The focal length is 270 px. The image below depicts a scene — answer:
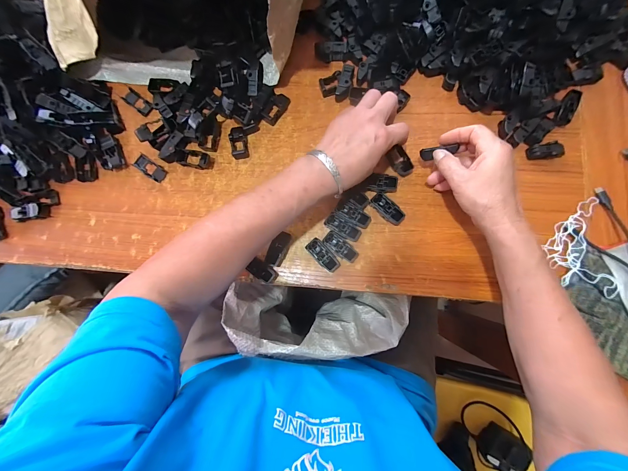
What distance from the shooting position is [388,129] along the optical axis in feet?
1.003

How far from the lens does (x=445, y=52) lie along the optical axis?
0.383 m

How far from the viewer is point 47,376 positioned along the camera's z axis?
0.590ft

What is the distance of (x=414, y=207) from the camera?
1.252ft

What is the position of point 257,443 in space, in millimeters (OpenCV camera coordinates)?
(-49, 178, 227)

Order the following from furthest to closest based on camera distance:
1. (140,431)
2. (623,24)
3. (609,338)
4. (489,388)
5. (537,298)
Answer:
(489,388) > (623,24) > (609,338) > (537,298) > (140,431)

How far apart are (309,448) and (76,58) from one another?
604 mm

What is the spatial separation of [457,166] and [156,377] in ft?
1.162

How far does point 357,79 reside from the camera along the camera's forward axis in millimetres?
398

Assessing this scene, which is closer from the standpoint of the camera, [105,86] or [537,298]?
[537,298]

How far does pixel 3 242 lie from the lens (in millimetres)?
409

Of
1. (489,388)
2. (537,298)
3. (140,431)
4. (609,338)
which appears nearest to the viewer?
(140,431)

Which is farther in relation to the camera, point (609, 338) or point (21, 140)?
point (21, 140)

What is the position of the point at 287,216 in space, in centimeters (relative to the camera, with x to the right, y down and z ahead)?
(-3.0, -2.1, 29.4)

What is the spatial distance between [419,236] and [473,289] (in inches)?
3.97

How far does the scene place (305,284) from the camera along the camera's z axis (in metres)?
0.378

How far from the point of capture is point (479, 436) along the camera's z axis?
61.1 centimetres

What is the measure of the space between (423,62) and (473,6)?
85mm

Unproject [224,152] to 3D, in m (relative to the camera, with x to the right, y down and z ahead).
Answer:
(-0.138, -0.129, 0.411)

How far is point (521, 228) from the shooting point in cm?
27.8

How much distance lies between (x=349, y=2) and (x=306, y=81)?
0.125 m

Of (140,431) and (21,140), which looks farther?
(21,140)

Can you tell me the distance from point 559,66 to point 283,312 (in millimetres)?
667
